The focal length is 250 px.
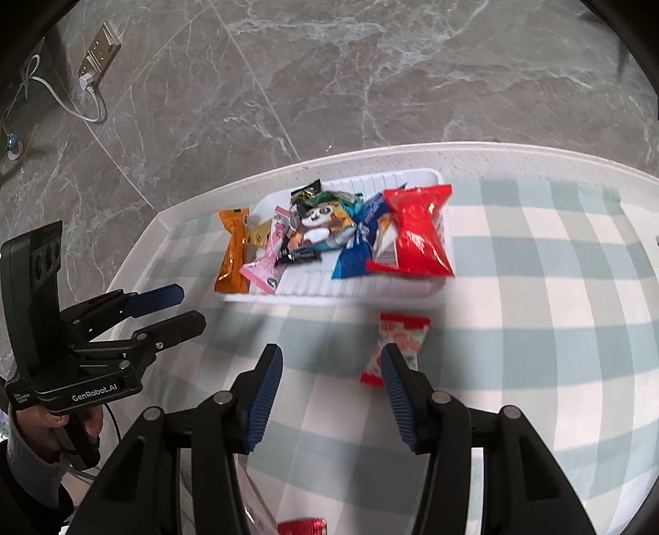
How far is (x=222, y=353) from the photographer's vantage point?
266 millimetres

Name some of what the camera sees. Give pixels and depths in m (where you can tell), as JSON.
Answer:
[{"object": "small red-and-white packet", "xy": [402, 336], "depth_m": 0.196}, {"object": "cable", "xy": [57, 98]}, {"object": "white ribbed tray", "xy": [313, 288], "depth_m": 0.271}]

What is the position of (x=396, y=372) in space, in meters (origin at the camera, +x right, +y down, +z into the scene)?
(0.025, 0.034, 0.092)

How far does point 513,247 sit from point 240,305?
31.9cm

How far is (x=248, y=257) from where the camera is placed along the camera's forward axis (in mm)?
305

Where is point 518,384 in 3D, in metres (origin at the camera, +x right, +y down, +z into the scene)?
(0.144, 0.076, 0.144)

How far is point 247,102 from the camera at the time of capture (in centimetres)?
26.8

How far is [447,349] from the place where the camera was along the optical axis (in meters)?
0.184

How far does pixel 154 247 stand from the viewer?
528 millimetres

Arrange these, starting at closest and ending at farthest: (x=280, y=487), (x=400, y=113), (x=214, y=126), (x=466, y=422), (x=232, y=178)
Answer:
(x=466, y=422), (x=280, y=487), (x=400, y=113), (x=214, y=126), (x=232, y=178)

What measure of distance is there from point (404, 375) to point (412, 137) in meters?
0.293

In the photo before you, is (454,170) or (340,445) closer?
(340,445)

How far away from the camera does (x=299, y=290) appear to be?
0.277 metres

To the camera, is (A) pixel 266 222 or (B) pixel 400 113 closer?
(B) pixel 400 113

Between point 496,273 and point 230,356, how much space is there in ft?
0.944

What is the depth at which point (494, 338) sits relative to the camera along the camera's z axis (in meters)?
0.173

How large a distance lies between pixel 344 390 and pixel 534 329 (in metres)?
0.172

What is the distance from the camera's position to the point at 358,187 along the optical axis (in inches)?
12.56
